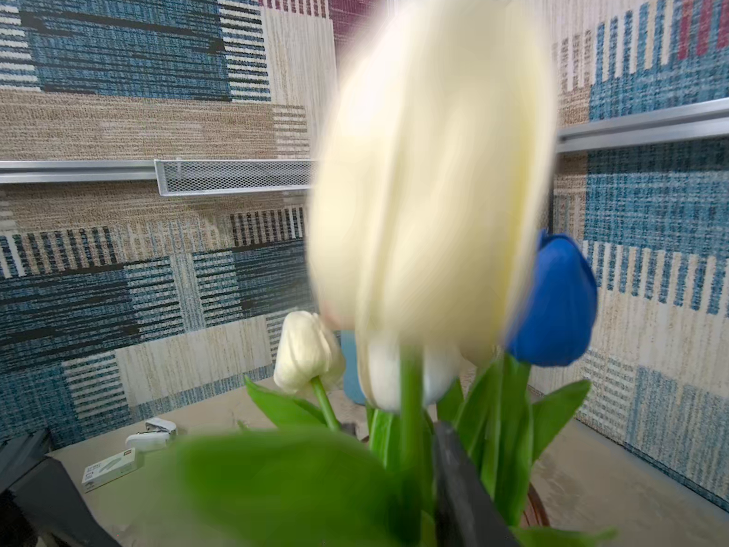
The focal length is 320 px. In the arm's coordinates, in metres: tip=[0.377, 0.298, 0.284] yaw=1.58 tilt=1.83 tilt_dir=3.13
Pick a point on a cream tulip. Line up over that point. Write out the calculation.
Cream tulip: pixel (308, 357)
Where the gripper would land: (392, 443)
Offset right in the image: about -0.041 m
Offset up in the image: about 0.060 m
Image right, in the arm's axes = (cos(yaw), sin(yaw)) = (cos(1.58), sin(1.58)) = (-0.009, 1.000)
Image up, in the arm's axes = (-sin(yaw), cos(yaw)) = (-1.000, -0.009)
Move = offset right * image right + offset up * image up = -0.041 * (-0.009, 1.000) + 0.060 * (-1.000, -0.009) = (-0.060, -0.042) m
Goal = tip + move = (0.377, 0.298) + (-0.060, -0.042) = (0.317, 0.256) m
Length of the move = sqrt((-0.060)^2 + (-0.042)^2) = 0.073 m
Lined up before moving (within 0.02 m)? 0.073 >= 0.02, so no
